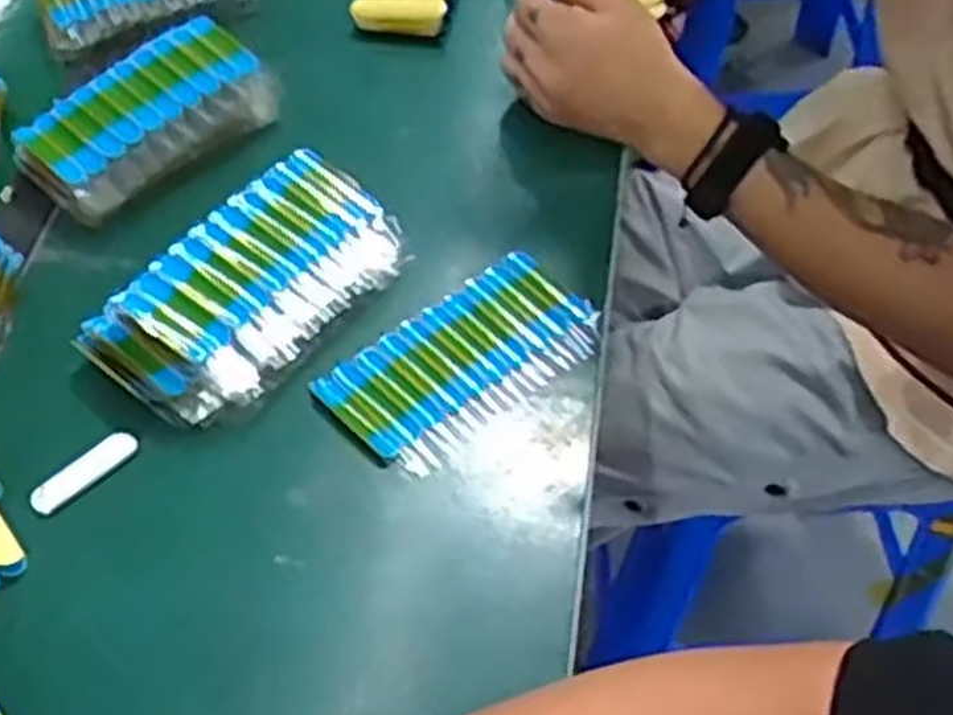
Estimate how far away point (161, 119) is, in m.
0.657
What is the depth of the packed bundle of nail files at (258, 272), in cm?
58.4
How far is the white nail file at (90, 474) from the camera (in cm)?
54.9
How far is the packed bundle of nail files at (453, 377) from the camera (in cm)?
57.2
